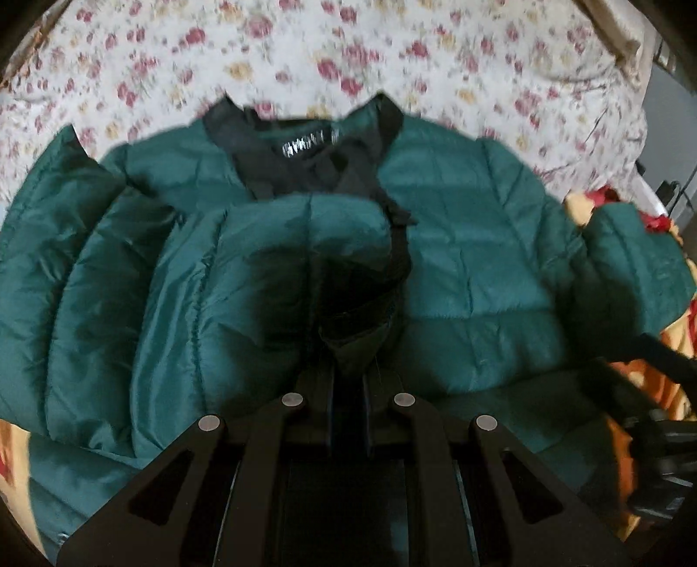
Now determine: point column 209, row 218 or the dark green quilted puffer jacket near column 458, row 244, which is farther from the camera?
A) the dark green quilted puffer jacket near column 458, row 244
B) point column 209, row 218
A

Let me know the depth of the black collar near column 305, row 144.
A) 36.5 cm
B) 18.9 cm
B

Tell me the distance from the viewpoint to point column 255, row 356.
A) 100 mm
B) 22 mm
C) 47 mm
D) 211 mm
A

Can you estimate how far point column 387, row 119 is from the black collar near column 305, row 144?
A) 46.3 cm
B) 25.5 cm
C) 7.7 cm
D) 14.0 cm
C

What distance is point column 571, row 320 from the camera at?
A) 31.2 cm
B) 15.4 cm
B

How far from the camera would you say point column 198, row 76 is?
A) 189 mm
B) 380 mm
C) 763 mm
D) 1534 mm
A

